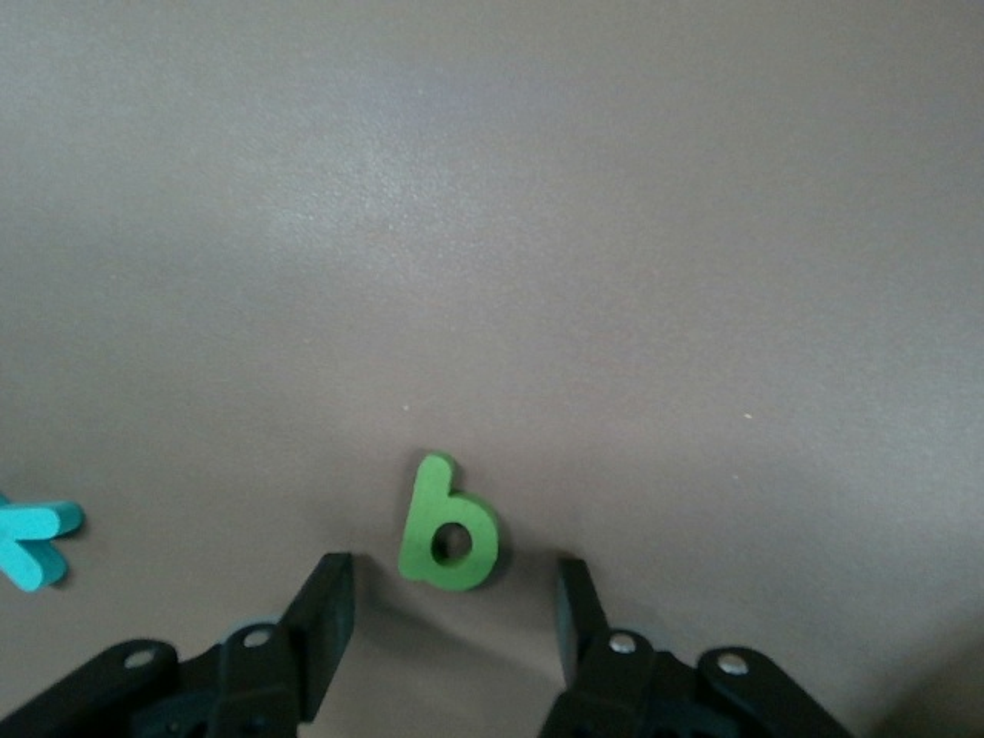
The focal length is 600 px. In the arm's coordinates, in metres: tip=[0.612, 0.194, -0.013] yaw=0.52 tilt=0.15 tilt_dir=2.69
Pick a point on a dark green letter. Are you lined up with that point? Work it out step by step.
Dark green letter: at (446, 531)
Where the gripper would land: (456, 588)
Gap right in the image ≈ -0.003 m
Gap up in the image ≈ 0.018 m
Image right, in the arm's axes = (cos(yaw), sin(yaw)) = (cos(0.52), sin(0.52)) = (0.868, 0.497)
Image up, in the arm's axes = (-sin(yaw), cos(yaw)) = (-0.497, 0.868)
Move = gap right × image right + gap up × image up = -0.003 × (0.868, 0.497) + 0.018 × (-0.497, 0.868) = (-0.012, 0.014) m
New position = tip + move = (0.612, 0.194) + (-0.012, 0.014) = (0.600, 0.208) m
Distance to move = √((-0.012)² + 0.014²) = 0.018 m
Lined up (within 0.02 m)? 0.018 < 0.02, so yes
